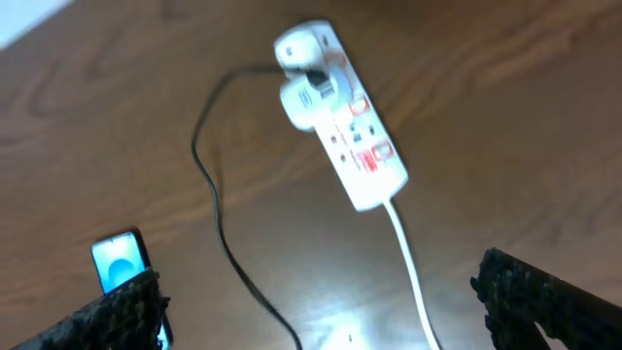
Query: Left or right: which way must the jaws travel to line up with the socket located at <345, 131>?
Result: Right
Query: what's the side-to-side gap from the fingers to the phone located at <121, 262>
Measure in m.
Result: 0.243 meters to the left
Query: How much more must the gripper move forward for its fingers to be level with the white adapter located at <309, 97> (m)?
Result: About 0.234 meters
